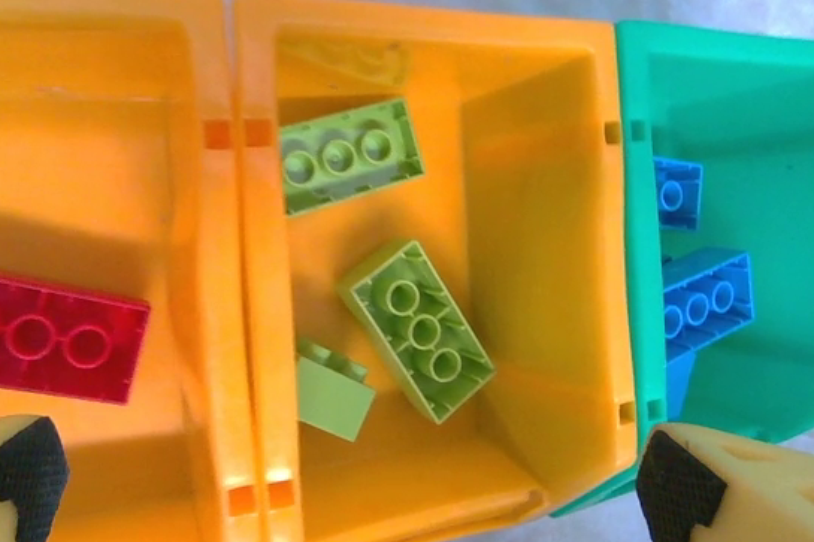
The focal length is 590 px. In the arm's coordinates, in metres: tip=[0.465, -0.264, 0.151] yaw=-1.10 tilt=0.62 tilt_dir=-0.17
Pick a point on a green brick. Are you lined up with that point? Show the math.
Green brick: pixel (348, 154)
Spot straight below the gripper: (261, 379)
Offset right in the image ≈ 0.050 m
Offset up in the image ≈ 0.068 m
Image right, in the arm's axes = (cos(yaw), sin(yaw)) = (cos(-1.10), sin(-1.10)) = (0.454, -0.891)
Image up, in the arm's axes = (-sin(yaw), cos(yaw)) = (0.891, 0.454)
Move = offset right · image right + offset up · image up = 0.050 · (0.454, -0.891) + 0.068 · (0.891, 0.454) = (0.083, -0.014) m
Target = tip + move = (0.465, -0.264) + (0.083, -0.014) = (0.548, -0.278) m
Distance to move = √(0.083² + (-0.014)²) = 0.084 m
Lined up (within 0.02 m)? 0.084 ≥ 0.02, so no
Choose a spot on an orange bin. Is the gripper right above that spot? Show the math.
Orange bin: pixel (514, 206)
Spot straight below the gripper: (261, 379)
Offset right in the image ≈ 0.107 m
Offset up in the image ≈ 0.049 m
Image right, in the arm's axes = (cos(yaw), sin(yaw)) = (cos(-1.10), sin(-1.10)) = (0.454, -0.891)
Image up, in the arm's axes = (-sin(yaw), cos(yaw)) = (0.891, 0.454)
Move = offset right · image right + offset up · image up = 0.107 · (0.454, -0.891) + 0.049 · (0.891, 0.454) = (0.092, -0.073) m
Target = tip + move = (0.465, -0.264) + (0.092, -0.073) = (0.557, -0.337) m
Distance to move = √(0.092² + (-0.073)²) = 0.117 m
Lined up (within 0.02 m)? 0.117 ≥ 0.02, so no
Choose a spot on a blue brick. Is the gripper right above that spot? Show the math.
Blue brick: pixel (677, 176)
Spot straight below the gripper: (261, 379)
Offset right in the image ≈ 0.202 m
Offset up in the image ≈ 0.066 m
Image right, in the arm's axes = (cos(yaw), sin(yaw)) = (cos(-1.10), sin(-1.10)) = (0.454, -0.891)
Image up, in the arm's axes = (-sin(yaw), cos(yaw)) = (0.891, 0.454)
Move = offset right · image right + offset up · image up = 0.202 · (0.454, -0.891) + 0.066 · (0.891, 0.454) = (0.151, -0.150) m
Target = tip + move = (0.465, -0.264) + (0.151, -0.150) = (0.616, -0.414) m
Distance to move = √(0.151² + (-0.150)²) = 0.213 m
Lined up (within 0.02 m)? 0.213 ≥ 0.02, so no
